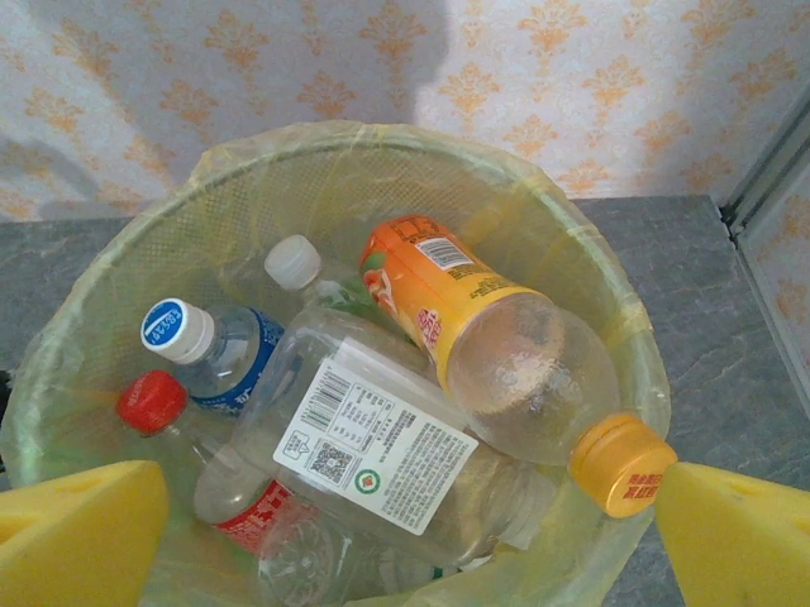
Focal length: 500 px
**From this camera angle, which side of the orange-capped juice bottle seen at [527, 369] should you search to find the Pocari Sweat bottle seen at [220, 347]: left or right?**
Left.

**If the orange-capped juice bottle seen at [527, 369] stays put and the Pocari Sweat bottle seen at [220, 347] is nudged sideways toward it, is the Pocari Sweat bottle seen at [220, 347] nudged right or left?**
Right.

